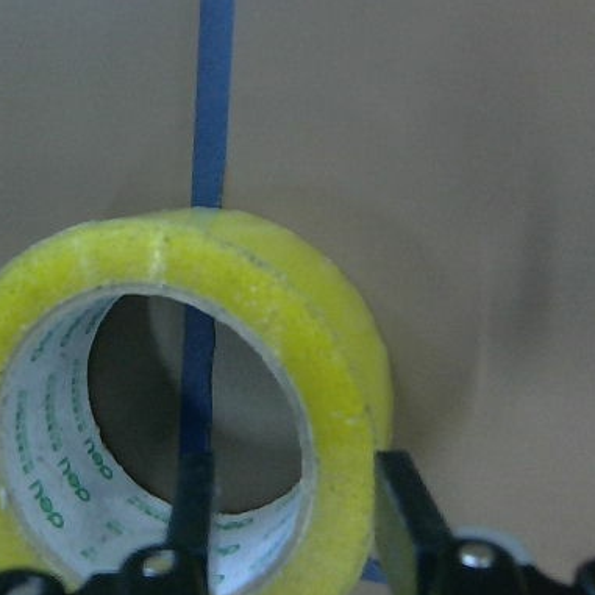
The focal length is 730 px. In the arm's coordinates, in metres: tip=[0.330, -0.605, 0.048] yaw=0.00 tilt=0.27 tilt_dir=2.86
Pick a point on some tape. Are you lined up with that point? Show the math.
Tape: at (44, 495)
Going straight down, the gripper lands at: (296, 494)
Error right in the image ≈ -0.069 m
Error up in the image ≈ -0.010 m
Image right, in the arm's axes = (cos(yaw), sin(yaw)) = (cos(0.00), sin(0.00)) = (1.000, 0.000)
Image up, in the arm's axes = (-sin(yaw), cos(yaw)) = (0.000, 1.000)
Move = error right × image right + error up × image up = -0.069 × (1.000, 0.000) + (-0.010) × (0.000, 1.000) = (-0.069, -0.010) m
Goal = tip + move = (0.330, -0.605) + (-0.069, -0.010) = (0.261, -0.615) m
Distance to move = √((-0.069)² + (-0.010)²) = 0.070 m
Lined up (within 0.02 m)? 0.070 ≥ 0.02, so no
